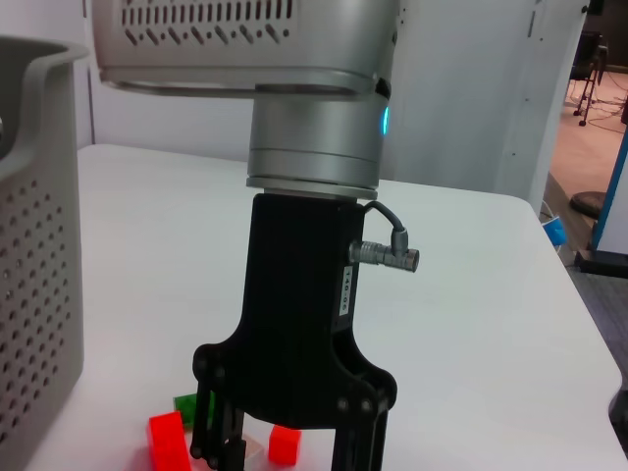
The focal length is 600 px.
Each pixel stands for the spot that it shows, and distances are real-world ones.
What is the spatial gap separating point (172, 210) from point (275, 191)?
0.425 meters

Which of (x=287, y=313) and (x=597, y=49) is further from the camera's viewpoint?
(x=597, y=49)

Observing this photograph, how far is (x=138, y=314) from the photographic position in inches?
16.99

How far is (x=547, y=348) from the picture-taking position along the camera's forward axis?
441 mm

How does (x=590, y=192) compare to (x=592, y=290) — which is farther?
(x=590, y=192)

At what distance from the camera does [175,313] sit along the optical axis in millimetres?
437

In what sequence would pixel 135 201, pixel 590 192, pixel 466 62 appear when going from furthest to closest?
1. pixel 590 192
2. pixel 466 62
3. pixel 135 201

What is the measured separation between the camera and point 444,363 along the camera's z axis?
41.1 cm

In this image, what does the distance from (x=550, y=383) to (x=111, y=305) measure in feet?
1.022

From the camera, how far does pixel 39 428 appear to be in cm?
30.3

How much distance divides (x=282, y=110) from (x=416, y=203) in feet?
1.677

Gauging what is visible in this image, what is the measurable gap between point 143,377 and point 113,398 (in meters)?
0.024

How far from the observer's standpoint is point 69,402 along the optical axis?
13.48 inches

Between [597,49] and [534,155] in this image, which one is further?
[597,49]

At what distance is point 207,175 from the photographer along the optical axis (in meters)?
0.723

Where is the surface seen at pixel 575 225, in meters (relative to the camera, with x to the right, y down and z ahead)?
(1.146, -0.061, 2.585)

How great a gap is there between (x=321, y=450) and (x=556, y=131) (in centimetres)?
152.7

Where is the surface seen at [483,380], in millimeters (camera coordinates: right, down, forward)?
(116, 93, 398)

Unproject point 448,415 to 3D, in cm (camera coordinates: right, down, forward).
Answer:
(8.5, 10.6, 36.3)

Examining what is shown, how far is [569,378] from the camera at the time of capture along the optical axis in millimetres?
410

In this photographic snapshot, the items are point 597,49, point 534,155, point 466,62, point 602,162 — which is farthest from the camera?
point 597,49

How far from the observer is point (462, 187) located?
875 millimetres

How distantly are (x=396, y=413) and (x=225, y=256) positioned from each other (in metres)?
0.228
